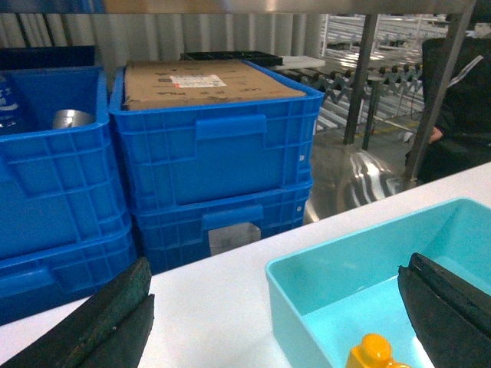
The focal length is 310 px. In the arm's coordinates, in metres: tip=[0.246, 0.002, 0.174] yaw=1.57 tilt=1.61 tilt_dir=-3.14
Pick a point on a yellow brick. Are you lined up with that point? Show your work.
Yellow brick: at (372, 354)
Spot straight below the gripper: below the image
Error right in the image ≈ 0.095 m
Error up in the image ≈ 0.093 m
Image right, in the arm's axes = (cos(yaw), sin(yaw)) = (cos(1.57), sin(1.57)) = (0.001, 1.000)
Image up, in the arm's axes = (-sin(yaw), cos(yaw)) = (-1.000, 0.001)
Move = error right * image right + error up * image up = 0.095 * (0.001, 1.000) + 0.093 * (-1.000, 0.001) = (-0.093, 0.095) m
Target = tip + move = (0.246, 0.002) + (-0.093, 0.095) = (0.153, 0.097) m
Distance to move = sqrt((-0.093)^2 + 0.095^2) = 0.133 m
Lined up (within 0.02 m)? 0.133 >= 0.02, so no
